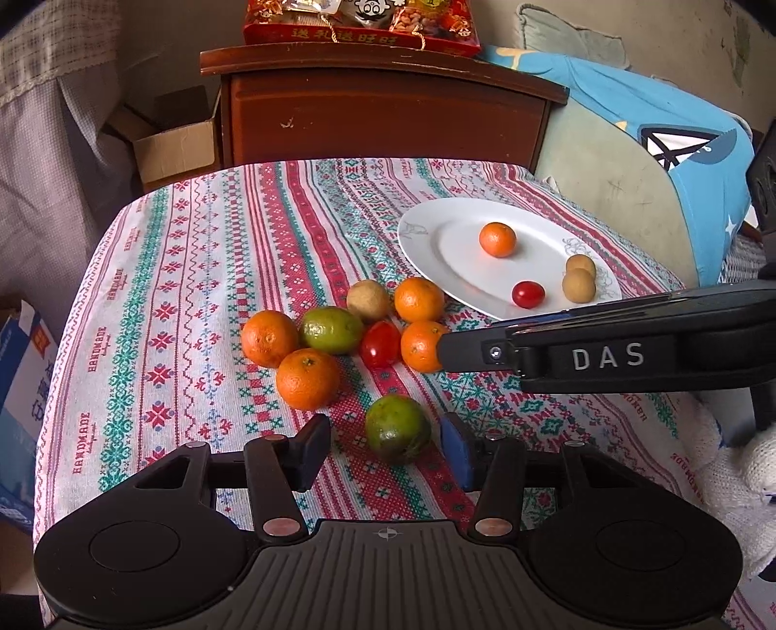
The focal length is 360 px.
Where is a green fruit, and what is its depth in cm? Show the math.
Location: (397, 427)
Endpoints: (374, 402), (418, 453)
Size in pixels = √((418 − 374)² + (453 − 402)²) = 67 px
True size ≈ 3.0 cm
Distance = focal length × true size / size in pixels = 360 × 3.0 / 67 = 16.1 cm
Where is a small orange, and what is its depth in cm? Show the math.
Location: (421, 335)
Endpoints: (417, 371), (427, 320)
Size in pixels = √((427 − 417)² + (371 − 320)²) = 52 px
True size ≈ 2.8 cm
Distance = focal length × true size / size in pixels = 360 × 2.8 / 52 = 19.4 cm
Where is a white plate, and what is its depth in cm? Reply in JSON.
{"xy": [440, 230], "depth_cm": 31.4}
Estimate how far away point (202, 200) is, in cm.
32.4
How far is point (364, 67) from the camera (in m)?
0.316
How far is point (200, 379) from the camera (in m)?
0.179
